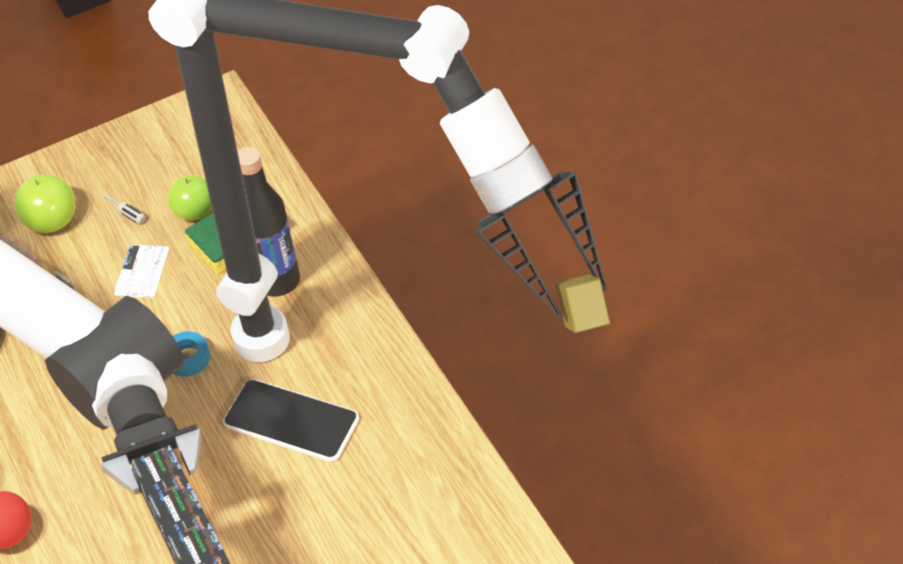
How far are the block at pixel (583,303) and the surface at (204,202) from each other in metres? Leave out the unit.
0.67

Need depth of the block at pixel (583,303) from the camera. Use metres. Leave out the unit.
1.61

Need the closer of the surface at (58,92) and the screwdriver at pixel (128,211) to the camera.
screwdriver at pixel (128,211)

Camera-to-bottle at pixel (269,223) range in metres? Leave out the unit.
1.92

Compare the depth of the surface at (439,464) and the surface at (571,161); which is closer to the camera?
surface at (439,464)

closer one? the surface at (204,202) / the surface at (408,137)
surface at (204,202)

